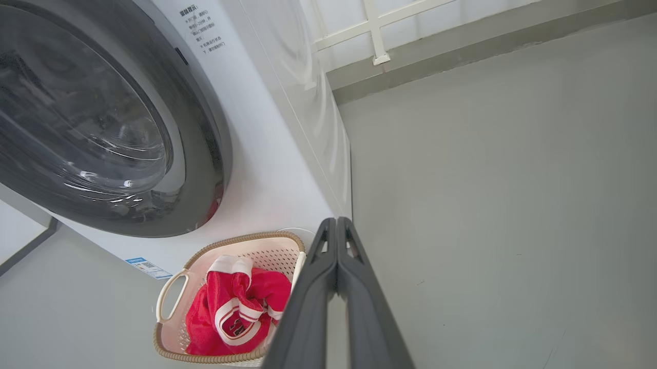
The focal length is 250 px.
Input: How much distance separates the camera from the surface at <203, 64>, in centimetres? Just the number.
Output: 30.7
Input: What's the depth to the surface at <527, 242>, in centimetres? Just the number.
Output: 48.1
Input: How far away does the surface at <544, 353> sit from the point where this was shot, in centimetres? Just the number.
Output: 36.3
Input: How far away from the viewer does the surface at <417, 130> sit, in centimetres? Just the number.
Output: 85.3
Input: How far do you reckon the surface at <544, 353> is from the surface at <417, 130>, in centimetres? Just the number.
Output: 68.7
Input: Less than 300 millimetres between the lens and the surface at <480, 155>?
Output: nope
